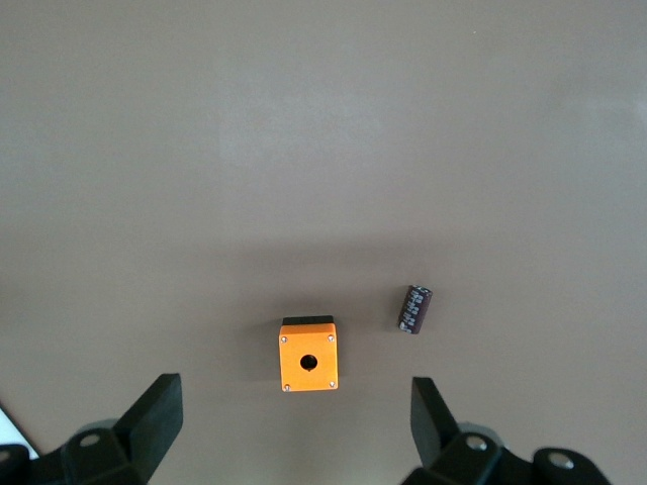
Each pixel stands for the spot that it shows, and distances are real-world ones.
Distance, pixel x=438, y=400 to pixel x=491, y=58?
0.505 meters
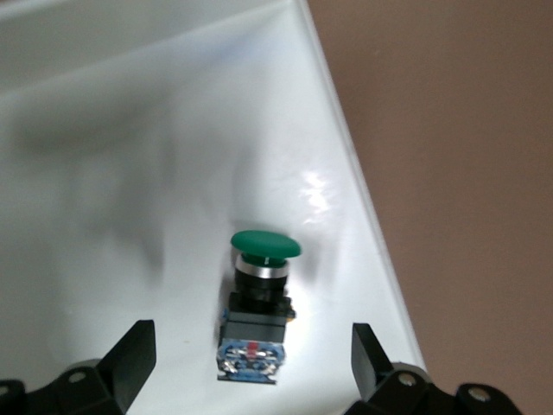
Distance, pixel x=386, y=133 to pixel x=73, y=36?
0.215 meters
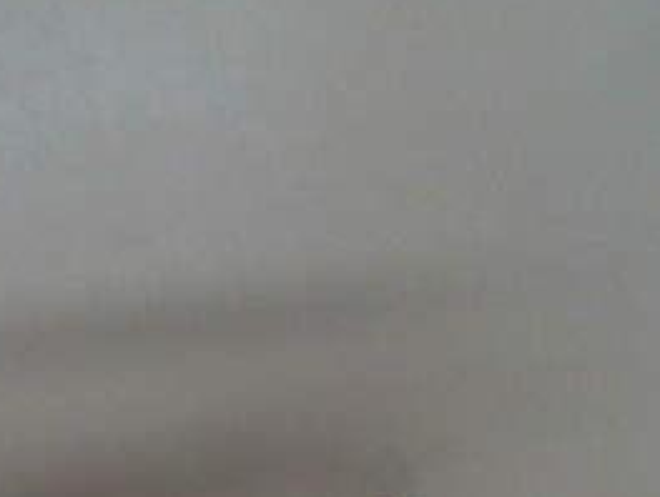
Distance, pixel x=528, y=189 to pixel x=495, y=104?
0.051 meters
